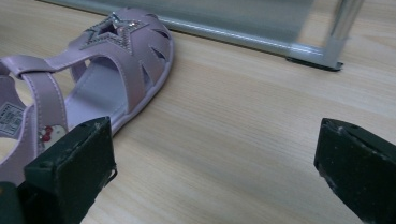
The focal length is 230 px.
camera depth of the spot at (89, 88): 7 in
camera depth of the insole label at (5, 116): 6 in
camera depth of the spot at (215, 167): 6 in
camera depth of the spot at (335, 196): 5 in
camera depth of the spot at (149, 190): 6 in
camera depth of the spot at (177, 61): 8 in
